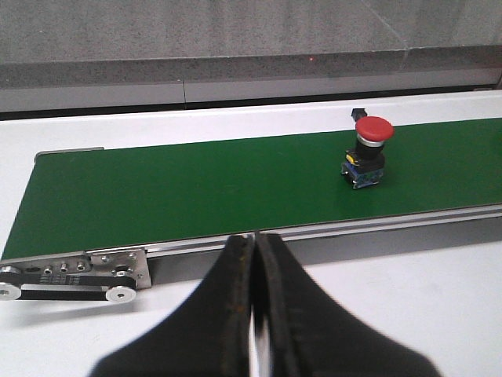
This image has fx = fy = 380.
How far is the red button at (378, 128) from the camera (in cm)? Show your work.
Real size ≈ 3.6 cm
Opposite edges: (356, 128), (393, 128)
Size in pixels = 393 − 356 = 37 px
Depth = focal length × real size ÷ size in pixels = 380 × 3.6 ÷ 37 = 37.0 cm
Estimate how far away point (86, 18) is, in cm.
68.1
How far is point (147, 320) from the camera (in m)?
0.384
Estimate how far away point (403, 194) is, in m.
0.424
